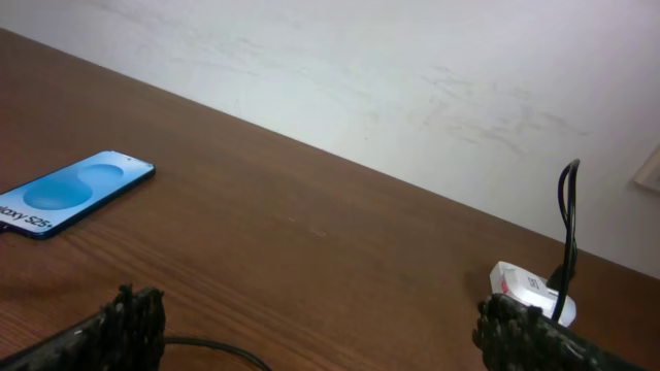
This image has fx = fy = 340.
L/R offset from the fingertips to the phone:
275 mm left
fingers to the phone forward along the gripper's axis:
210 mm
